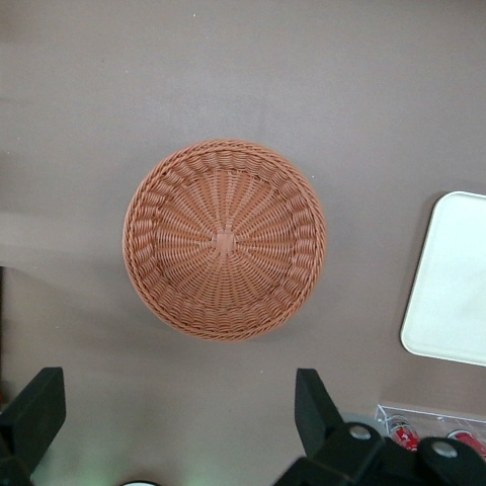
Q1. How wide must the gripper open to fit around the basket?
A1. 29.0 cm.

